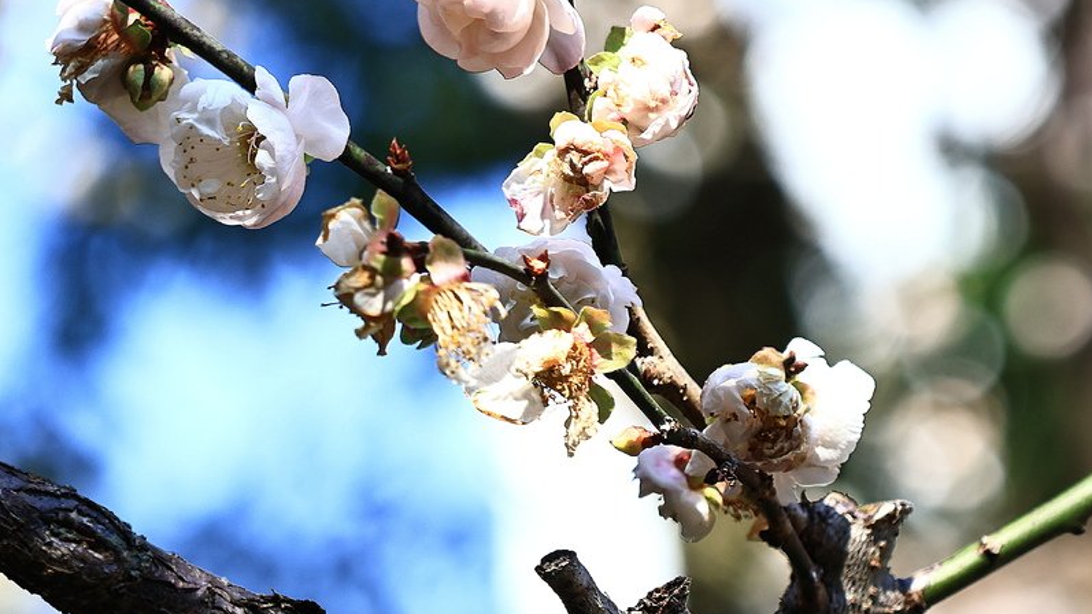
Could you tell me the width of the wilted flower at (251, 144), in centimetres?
2.6
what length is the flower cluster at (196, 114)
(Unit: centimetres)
4.1
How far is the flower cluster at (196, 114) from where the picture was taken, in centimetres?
26.9
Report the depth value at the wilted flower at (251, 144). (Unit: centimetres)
27.1
